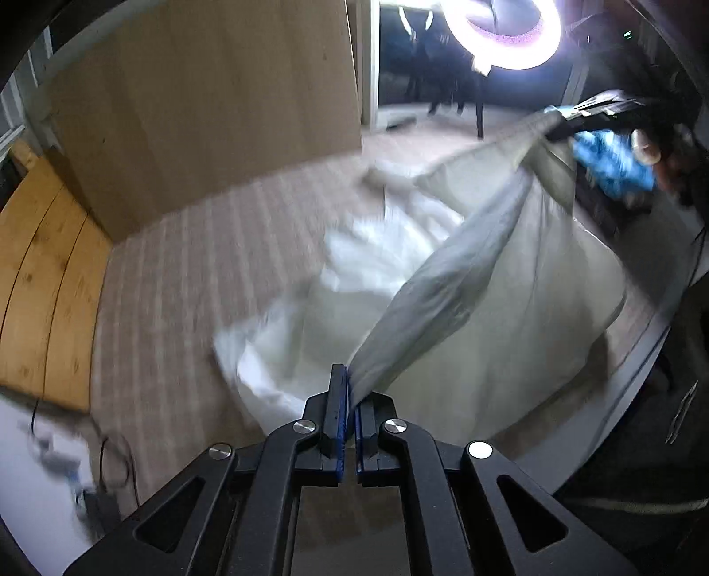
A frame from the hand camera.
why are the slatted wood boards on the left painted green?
They aren't green, they're a yellowish natural wood colour.
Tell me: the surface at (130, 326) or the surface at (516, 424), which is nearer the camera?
the surface at (516, 424)
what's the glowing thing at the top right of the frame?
It's a ring-shaped light that's switched on.
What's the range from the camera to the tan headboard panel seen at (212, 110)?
33.0 centimeters
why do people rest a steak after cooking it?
Resting lets the juices settle back into the meat so less runs out when you cut it.
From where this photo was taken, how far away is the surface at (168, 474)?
21.3 centimeters
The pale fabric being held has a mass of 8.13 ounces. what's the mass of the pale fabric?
It's 8.13 ounces.
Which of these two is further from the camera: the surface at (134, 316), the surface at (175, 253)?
the surface at (175, 253)
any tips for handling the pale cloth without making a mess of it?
Pinch it near an edge or corner and move slowly, keeping it lightly taut so it doesn't bunch up or snag.
